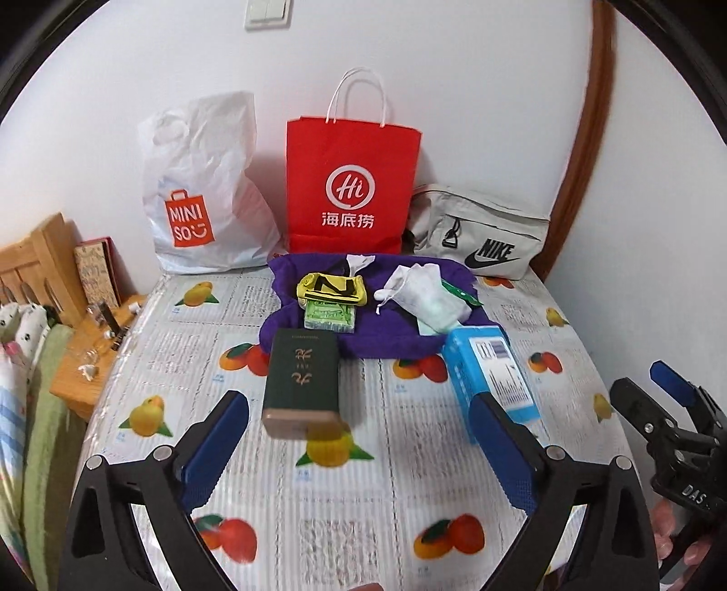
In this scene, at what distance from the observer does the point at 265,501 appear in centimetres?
23.5

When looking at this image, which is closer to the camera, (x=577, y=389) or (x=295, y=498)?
(x=295, y=498)

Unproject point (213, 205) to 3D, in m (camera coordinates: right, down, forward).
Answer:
(-0.223, -0.168, 0.362)

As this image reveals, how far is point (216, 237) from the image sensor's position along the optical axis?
0.405m

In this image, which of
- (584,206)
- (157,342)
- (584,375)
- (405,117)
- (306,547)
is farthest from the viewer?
(584,206)

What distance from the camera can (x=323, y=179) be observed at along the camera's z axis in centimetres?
43.9

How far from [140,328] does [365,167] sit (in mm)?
472

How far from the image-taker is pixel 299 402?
26.5 centimetres

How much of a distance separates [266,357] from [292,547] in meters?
0.248

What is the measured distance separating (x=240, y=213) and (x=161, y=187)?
149 millimetres

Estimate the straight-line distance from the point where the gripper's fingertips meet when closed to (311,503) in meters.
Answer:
0.202

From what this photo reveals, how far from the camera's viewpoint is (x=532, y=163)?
53.9cm

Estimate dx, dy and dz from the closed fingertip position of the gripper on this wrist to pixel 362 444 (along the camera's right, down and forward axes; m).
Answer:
(0.005, 0.114, 0.170)

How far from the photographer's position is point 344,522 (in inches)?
9.11

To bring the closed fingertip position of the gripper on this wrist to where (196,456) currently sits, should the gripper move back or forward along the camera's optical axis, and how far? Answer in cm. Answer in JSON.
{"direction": "back", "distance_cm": 6.5}

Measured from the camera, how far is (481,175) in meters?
0.566

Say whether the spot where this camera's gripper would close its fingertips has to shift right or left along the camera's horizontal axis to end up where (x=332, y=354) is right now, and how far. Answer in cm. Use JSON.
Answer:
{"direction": "left", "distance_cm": 2.9}

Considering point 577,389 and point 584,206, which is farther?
point 584,206

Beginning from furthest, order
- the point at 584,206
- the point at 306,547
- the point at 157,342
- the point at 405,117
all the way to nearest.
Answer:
1. the point at 584,206
2. the point at 405,117
3. the point at 157,342
4. the point at 306,547

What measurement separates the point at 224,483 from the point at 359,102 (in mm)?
656

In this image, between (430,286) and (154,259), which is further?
(154,259)

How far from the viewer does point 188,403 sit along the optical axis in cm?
29.7

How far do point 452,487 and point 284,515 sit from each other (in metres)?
0.190

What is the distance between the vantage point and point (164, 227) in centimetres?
38.7

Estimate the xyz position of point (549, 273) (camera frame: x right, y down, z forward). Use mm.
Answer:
(596, -131, 722)

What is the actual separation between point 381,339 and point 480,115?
54.3cm

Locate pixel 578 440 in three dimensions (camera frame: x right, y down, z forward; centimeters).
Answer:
(34.7, 19.7, 30.7)
